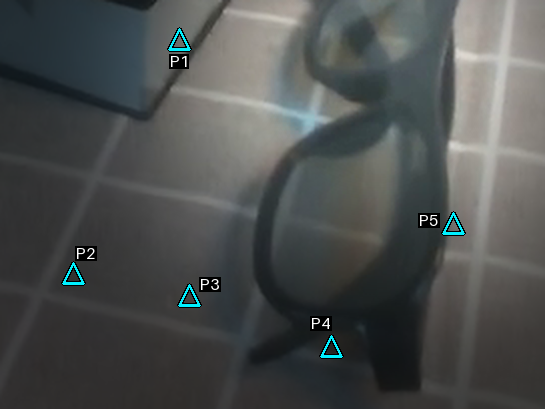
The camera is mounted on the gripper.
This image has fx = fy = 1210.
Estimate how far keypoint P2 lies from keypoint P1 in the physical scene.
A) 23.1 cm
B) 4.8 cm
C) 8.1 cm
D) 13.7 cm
C)
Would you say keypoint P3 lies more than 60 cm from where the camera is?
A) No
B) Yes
A)
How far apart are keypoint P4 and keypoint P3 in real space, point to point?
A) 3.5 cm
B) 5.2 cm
A)
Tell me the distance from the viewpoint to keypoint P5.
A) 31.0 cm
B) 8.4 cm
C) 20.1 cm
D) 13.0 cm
A)
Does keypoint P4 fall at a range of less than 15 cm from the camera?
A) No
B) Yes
A)
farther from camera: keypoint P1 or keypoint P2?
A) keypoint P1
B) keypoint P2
A)
